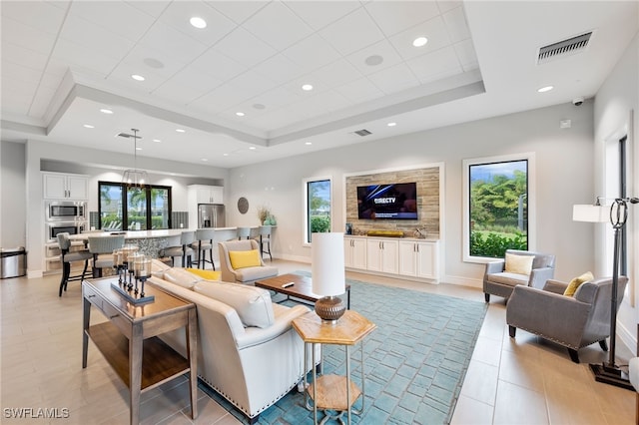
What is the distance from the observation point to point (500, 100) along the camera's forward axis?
416 cm

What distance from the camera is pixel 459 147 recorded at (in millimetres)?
5242

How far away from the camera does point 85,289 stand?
97.6 inches

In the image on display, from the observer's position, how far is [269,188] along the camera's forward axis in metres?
8.70

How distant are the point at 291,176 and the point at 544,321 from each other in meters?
6.50

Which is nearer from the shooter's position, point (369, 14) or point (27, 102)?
point (369, 14)

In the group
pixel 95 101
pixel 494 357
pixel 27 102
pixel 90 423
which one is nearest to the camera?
pixel 90 423

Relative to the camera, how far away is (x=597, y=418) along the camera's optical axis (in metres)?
1.89

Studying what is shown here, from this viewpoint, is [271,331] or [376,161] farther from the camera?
[376,161]

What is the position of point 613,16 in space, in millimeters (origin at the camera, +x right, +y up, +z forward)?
(2508, 1674, 2371)

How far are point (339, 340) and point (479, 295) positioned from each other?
12.6 ft

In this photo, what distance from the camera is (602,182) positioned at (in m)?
3.69

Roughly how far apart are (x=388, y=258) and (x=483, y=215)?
1929 mm

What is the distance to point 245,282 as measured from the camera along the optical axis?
4238 mm

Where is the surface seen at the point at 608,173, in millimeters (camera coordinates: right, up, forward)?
(3723, 508, 3580)

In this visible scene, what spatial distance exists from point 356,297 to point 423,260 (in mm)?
1709

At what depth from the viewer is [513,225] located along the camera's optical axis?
4.80 meters

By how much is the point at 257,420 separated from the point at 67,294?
16.0 feet

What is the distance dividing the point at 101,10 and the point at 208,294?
2.89 m

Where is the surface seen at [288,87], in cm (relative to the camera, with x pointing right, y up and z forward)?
(-48, 193, 428)

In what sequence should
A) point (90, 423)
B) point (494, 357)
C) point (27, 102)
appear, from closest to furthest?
point (90, 423) < point (494, 357) < point (27, 102)

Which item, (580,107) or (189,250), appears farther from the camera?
(189,250)

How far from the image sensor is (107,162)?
710 centimetres
